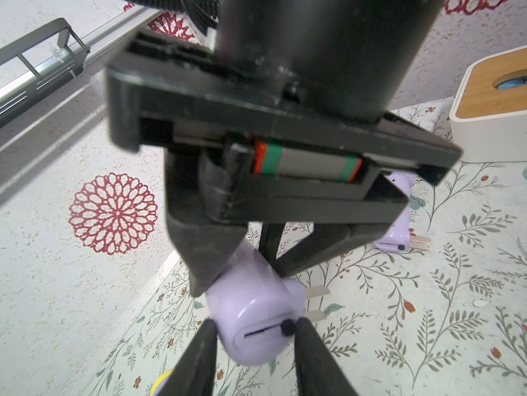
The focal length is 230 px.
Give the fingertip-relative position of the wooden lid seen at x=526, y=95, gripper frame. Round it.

right: 27 cm, up: 7 cm, forward: 19 cm

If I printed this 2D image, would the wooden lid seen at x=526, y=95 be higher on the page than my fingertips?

yes

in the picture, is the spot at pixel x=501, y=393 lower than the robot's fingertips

yes

